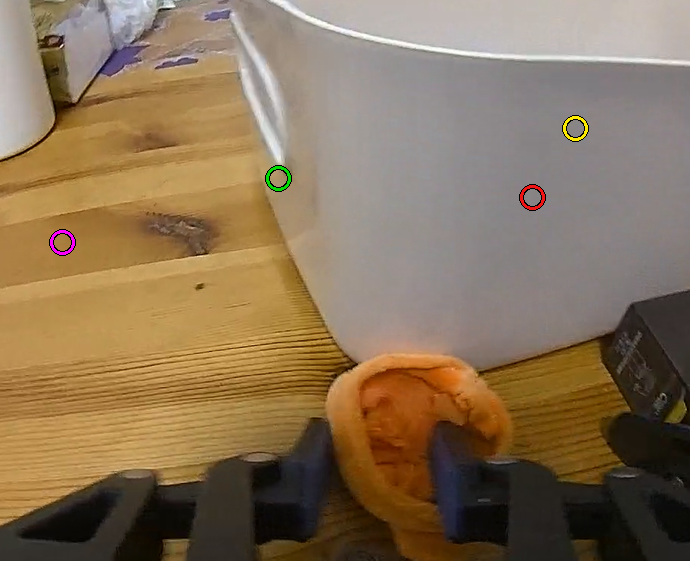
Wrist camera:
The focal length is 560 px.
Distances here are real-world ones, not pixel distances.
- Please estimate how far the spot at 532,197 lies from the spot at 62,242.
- approx. 213mm
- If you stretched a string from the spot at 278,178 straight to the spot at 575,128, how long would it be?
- approx. 116mm
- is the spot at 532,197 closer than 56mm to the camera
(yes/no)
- no
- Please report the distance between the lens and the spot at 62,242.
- approx. 243mm
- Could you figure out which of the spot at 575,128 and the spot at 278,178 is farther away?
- the spot at 278,178
